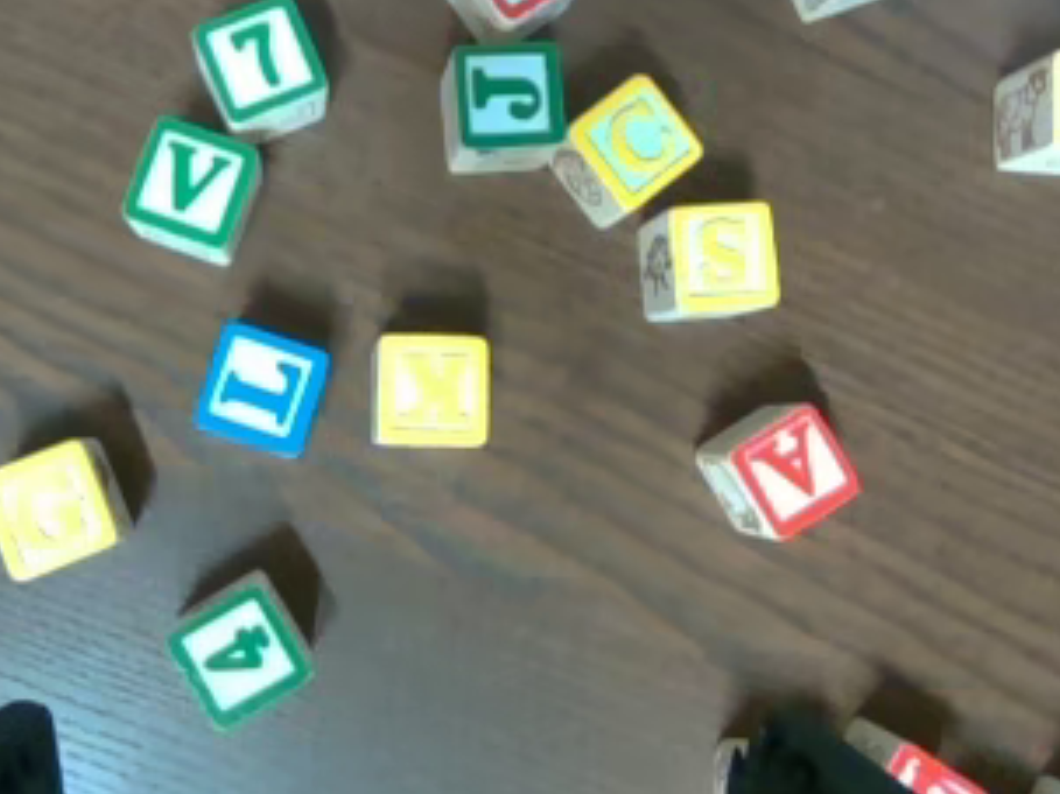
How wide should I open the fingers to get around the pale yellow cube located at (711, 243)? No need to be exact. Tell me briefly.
37 millimetres or so.

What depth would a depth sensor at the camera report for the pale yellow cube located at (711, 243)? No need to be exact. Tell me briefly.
322 millimetres from the camera.

